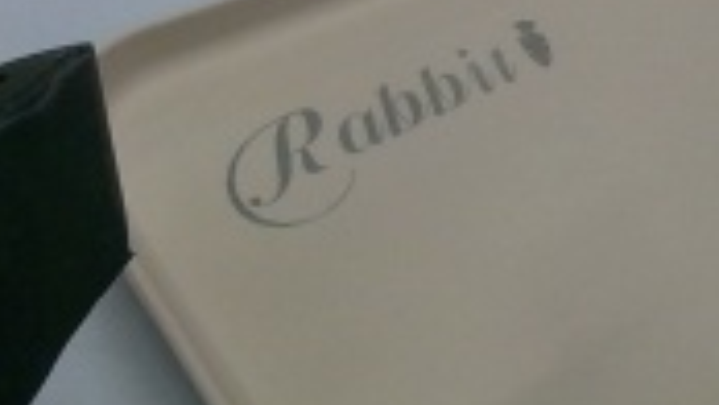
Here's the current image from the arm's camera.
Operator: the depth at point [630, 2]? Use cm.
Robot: Approximately 26 centimeters.
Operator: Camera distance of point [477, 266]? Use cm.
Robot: 19 centimeters or so.
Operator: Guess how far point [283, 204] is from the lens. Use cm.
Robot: I'd estimate 21 centimeters.
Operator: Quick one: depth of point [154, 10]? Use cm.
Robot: Estimated at 25 centimeters.
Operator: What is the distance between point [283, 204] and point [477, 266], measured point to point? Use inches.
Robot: 2 inches or so.
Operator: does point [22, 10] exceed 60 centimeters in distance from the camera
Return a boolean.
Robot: false
